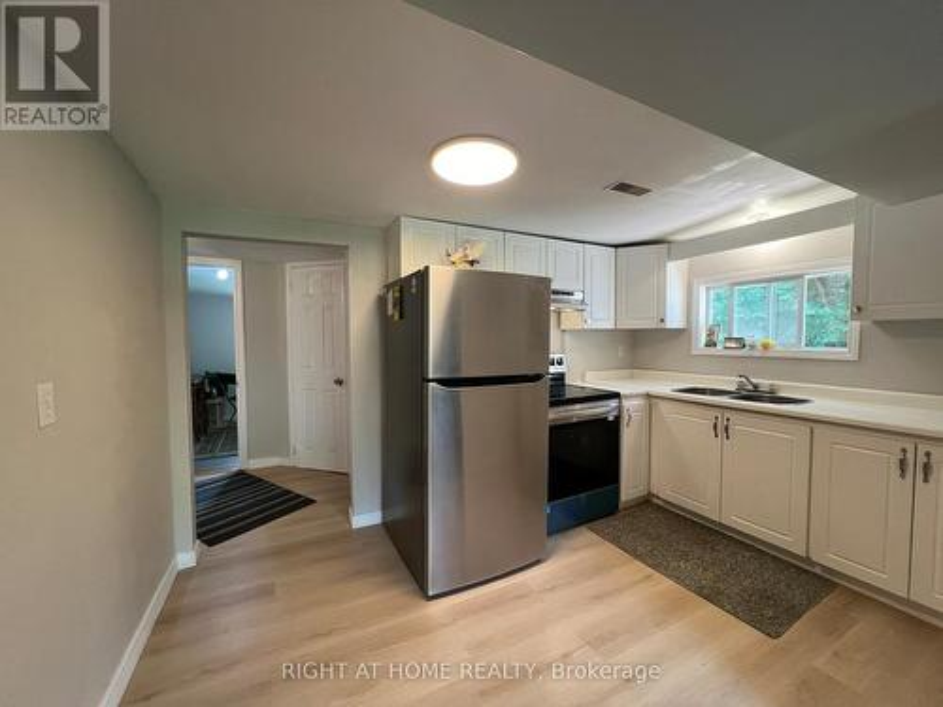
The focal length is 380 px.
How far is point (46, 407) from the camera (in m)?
1.085
